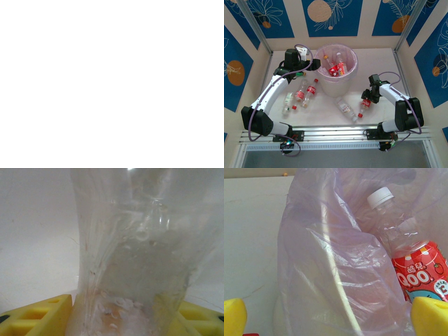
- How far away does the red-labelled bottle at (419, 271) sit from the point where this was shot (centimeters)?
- 20.8 cm
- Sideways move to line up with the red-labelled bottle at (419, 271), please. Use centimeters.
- right: 10.4 cm
